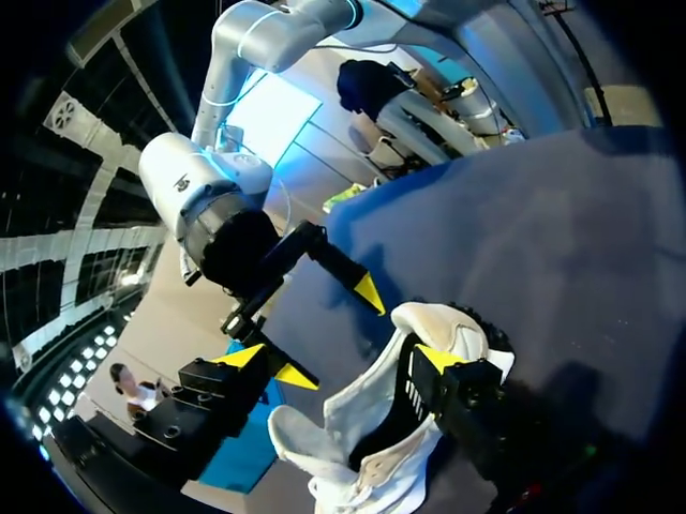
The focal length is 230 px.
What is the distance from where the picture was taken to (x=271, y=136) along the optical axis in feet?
5.244

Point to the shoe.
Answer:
[397,429]

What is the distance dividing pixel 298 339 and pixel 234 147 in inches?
21.66

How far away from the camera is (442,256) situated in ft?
1.021

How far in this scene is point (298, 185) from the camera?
6.696 feet

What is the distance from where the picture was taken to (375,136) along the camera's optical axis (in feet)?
5.574

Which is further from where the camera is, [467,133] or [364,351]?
[467,133]

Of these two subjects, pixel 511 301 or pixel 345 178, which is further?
pixel 345 178

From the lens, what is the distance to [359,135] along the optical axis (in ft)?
5.797

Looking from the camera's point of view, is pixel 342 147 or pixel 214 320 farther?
pixel 214 320

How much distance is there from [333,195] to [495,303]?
6.925 ft

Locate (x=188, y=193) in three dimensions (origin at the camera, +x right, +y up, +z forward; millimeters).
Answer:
(-149, 67, 177)

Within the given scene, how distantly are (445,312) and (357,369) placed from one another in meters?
0.229

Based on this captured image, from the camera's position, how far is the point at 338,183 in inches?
84.33

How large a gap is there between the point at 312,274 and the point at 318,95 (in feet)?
5.643

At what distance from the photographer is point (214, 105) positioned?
375 millimetres

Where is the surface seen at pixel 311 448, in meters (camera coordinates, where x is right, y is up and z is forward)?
(-0.024, -0.149, 0.135)

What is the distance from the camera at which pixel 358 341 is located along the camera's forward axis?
369 mm
